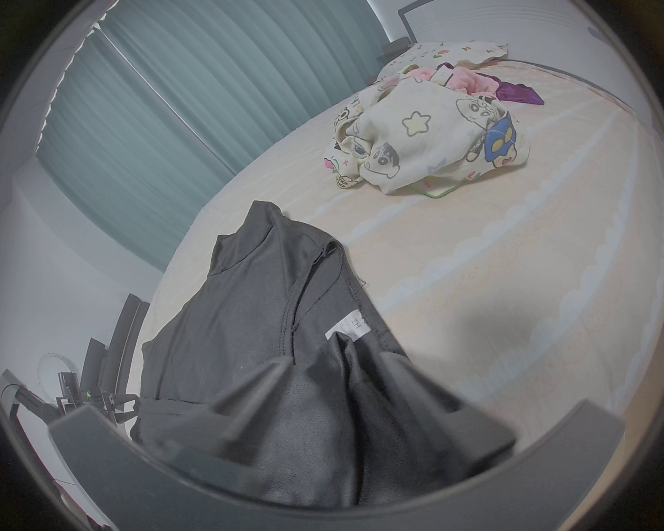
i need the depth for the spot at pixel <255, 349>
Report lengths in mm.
152
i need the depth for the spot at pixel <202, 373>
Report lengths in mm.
168
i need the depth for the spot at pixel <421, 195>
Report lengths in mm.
161
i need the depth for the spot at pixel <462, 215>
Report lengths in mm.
127
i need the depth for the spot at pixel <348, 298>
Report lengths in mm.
138
